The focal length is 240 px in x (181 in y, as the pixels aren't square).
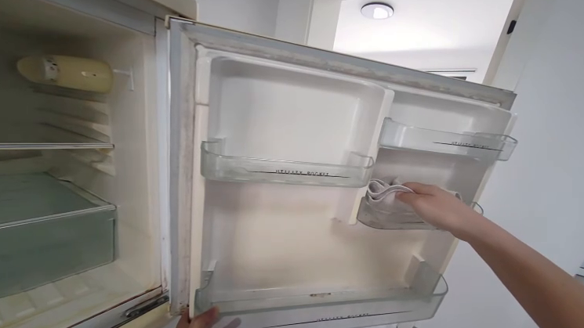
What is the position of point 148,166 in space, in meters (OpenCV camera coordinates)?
(-0.210, 0.006, 0.399)

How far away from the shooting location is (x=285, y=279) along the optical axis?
43.8cm

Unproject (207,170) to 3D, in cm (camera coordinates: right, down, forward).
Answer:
(-8.7, 1.0, 27.3)

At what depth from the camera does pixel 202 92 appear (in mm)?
263

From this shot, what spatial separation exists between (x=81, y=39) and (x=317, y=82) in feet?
1.208

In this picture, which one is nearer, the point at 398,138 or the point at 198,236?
the point at 398,138

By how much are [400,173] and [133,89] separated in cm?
42.0

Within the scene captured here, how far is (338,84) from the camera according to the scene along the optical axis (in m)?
0.333

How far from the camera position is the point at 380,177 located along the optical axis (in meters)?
0.377

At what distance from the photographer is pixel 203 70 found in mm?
257

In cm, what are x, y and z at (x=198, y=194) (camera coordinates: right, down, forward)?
(-10.9, 5.0, 30.6)

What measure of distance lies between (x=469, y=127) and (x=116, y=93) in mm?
556

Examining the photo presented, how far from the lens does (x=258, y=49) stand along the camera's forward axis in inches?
11.90

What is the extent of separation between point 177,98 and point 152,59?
9.3 cm

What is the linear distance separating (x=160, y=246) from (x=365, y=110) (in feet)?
1.494

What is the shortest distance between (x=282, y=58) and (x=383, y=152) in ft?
0.730

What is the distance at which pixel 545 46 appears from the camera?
0.621m

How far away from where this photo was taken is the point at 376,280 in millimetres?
463

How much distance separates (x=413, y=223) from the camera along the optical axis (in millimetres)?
300
